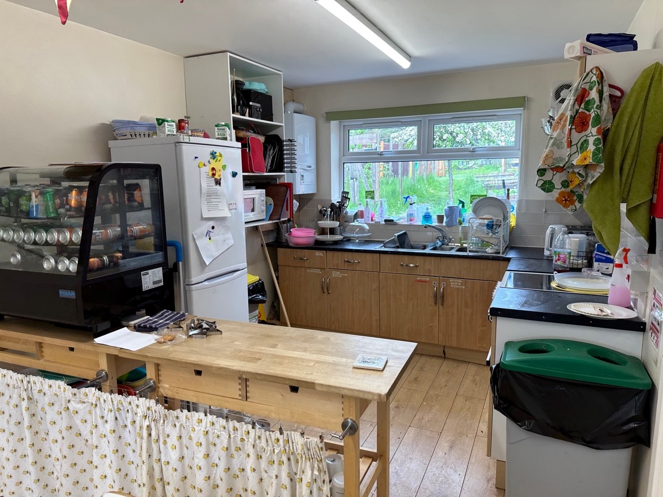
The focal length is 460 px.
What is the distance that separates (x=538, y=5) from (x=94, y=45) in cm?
255

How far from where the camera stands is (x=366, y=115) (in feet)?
15.0

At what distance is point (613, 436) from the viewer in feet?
5.97

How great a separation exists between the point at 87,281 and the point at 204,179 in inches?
43.0

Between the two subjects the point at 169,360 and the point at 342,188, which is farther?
the point at 342,188

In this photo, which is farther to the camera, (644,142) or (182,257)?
(182,257)

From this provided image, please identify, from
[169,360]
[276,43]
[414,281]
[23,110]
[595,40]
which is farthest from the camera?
[414,281]

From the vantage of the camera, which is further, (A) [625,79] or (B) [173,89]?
(B) [173,89]

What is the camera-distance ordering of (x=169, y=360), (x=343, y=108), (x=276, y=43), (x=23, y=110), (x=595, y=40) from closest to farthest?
1. (x=169, y=360)
2. (x=595, y=40)
3. (x=23, y=110)
4. (x=276, y=43)
5. (x=343, y=108)

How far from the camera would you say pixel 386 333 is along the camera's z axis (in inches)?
159

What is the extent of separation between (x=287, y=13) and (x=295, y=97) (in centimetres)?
233

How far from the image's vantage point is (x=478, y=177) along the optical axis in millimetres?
4367

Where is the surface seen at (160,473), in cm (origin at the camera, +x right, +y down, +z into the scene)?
(-61, 80, 165)

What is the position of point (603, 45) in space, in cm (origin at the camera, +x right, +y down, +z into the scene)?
(112, -84, 191)

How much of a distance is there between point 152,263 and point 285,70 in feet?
7.78

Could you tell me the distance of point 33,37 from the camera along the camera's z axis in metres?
2.43

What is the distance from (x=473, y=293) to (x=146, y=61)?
2.93 m

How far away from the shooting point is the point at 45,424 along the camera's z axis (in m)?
1.83

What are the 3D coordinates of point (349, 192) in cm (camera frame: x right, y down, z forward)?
(19, -59, 489)

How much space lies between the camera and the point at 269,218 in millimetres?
4000

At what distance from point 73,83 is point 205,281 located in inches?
53.8

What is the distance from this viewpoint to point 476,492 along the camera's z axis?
2.26 m

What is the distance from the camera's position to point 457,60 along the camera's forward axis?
12.3 ft
